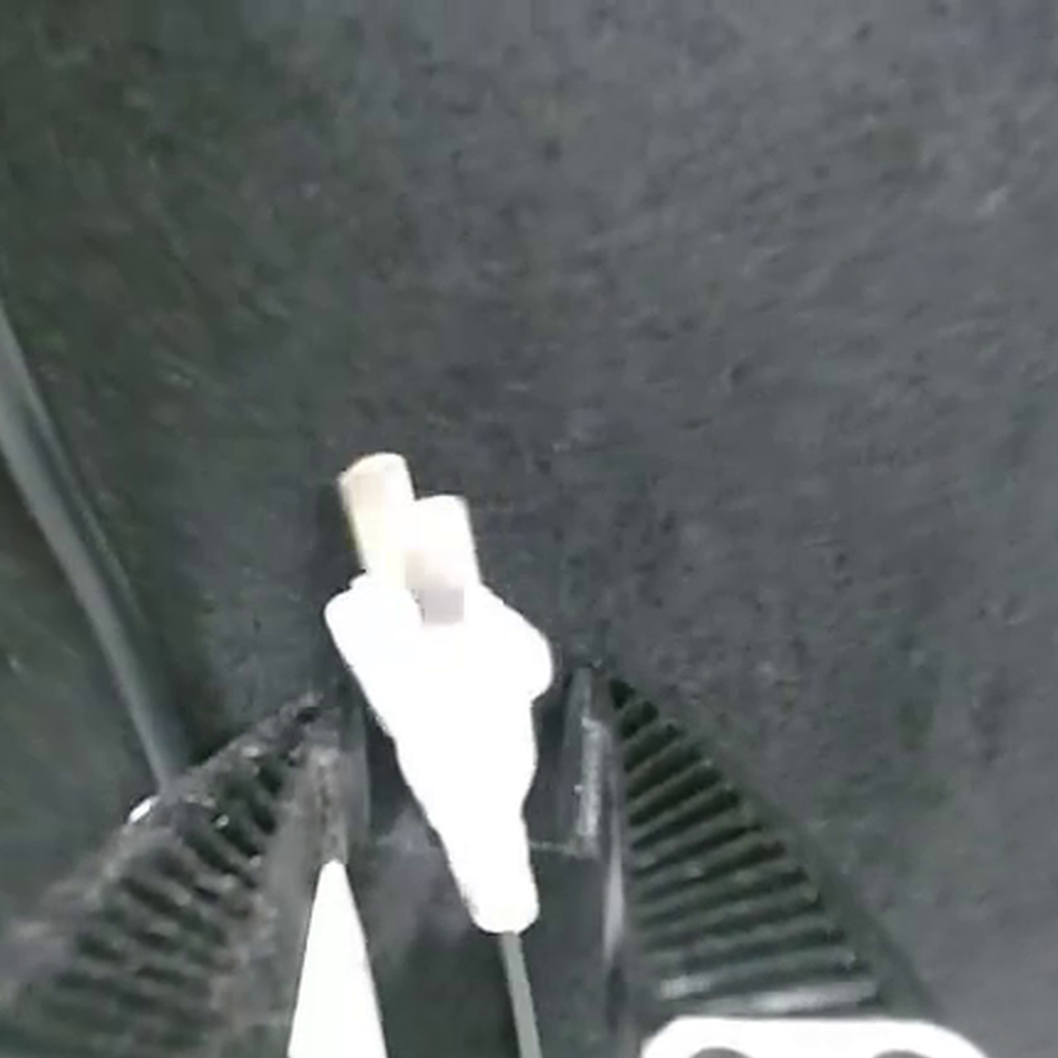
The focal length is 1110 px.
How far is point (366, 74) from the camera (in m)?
0.097
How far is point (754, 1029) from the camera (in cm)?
7.9
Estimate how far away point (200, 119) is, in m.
0.097
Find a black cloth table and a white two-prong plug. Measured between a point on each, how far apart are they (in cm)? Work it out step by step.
Black cloth table: at (907, 322), depth ≈ 10.9 cm
White two-prong plug: at (445, 686), depth ≈ 11.3 cm
Gap in the image plane ≈ 5.8 cm
Depth gap = 11.3 − 10.9 = 0.4 cm
Distance = √(gap in the image plane² + depth gap²) = √(5.8² + 0.4²) = 5.8 cm
